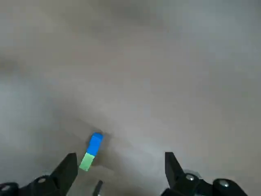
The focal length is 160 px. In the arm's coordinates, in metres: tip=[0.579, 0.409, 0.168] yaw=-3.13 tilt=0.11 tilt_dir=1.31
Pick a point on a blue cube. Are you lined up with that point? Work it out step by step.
Blue cube: pixel (96, 142)
Where the gripper would land: (129, 108)
Gap right in the picture: about -0.063 m
Gap up in the picture: about -0.062 m
Picture right, in the arm's axes = (cos(yaw), sin(yaw)) = (cos(-3.13), sin(-3.13)) = (-1.000, -0.012)
Picture up, in the arm's axes = (-sin(yaw), cos(yaw)) = (0.012, -1.000)
Move = gap right * picture right + gap up * picture up = -0.063 * (-1.000, -0.012) + (-0.062) * (0.012, -1.000) = (0.062, 0.063) m
New position = tip + move = (0.579, 0.409) + (0.062, 0.063) = (0.641, 0.472) m
Length of the move = sqrt(0.062^2 + 0.063^2) = 0.088 m
Lined up (within 0.02 m)? 0.088 >= 0.02, so no
